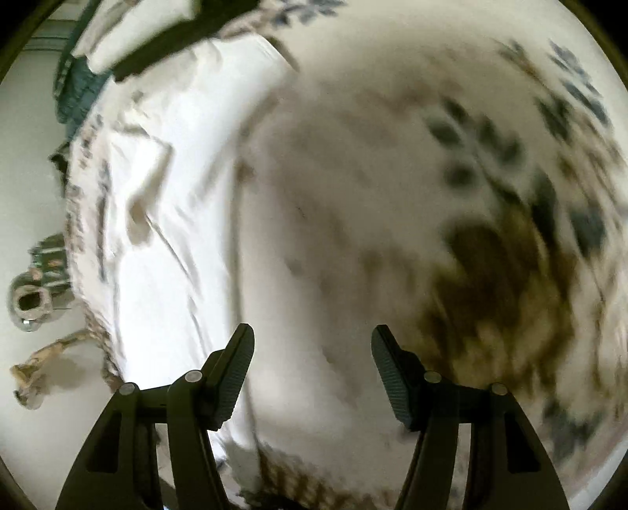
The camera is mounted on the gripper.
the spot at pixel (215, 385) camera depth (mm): 66
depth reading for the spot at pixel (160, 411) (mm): 54
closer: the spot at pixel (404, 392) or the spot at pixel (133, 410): spot at pixel (133, 410)
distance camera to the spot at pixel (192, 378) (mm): 66
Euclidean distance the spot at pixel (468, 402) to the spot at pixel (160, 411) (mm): 101
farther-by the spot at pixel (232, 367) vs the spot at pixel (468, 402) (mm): 20
